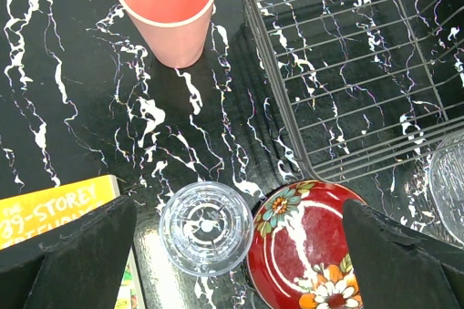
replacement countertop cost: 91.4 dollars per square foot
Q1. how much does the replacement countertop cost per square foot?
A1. 91.4 dollars

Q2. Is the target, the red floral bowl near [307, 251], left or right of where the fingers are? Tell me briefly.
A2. The answer is right.

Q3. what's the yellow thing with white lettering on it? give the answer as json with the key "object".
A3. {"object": "book"}

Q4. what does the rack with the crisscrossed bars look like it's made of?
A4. it looks like it's made of metal wire.

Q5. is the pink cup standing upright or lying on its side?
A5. the pink cup is standing upright.

